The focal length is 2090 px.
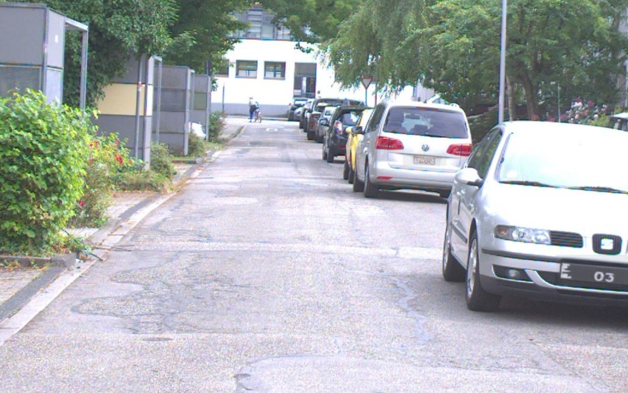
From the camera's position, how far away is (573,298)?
14721mm

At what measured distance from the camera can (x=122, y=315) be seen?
48.1 feet

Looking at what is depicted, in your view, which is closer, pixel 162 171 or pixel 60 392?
pixel 60 392

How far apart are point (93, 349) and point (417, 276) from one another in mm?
6110

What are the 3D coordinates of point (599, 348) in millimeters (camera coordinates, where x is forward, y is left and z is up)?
(13649, -1861, -980)

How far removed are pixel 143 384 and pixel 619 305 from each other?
15.6 ft

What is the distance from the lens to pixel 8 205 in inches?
723

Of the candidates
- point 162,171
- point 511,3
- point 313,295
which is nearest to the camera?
point 313,295

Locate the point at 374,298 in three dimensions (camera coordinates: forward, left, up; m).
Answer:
(15.95, -0.46, -0.77)

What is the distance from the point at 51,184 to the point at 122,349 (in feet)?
19.8

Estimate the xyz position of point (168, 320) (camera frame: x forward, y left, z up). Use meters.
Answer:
(14.30, 1.00, -0.84)

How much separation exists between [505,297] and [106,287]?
11.2ft

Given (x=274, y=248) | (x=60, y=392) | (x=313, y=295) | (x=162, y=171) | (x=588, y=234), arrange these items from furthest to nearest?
(x=162, y=171), (x=274, y=248), (x=313, y=295), (x=588, y=234), (x=60, y=392)

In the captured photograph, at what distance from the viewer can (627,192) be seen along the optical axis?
15590 millimetres

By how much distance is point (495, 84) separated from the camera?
55635 millimetres

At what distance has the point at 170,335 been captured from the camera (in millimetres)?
13390

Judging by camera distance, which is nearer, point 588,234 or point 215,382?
point 215,382

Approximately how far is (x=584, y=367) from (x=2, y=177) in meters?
7.36

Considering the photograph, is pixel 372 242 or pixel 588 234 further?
pixel 372 242

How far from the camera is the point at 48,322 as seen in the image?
14135 millimetres

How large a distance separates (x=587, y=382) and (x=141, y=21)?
22.3 meters

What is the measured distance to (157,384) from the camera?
36.4 feet

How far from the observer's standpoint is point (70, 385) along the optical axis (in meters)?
11.0
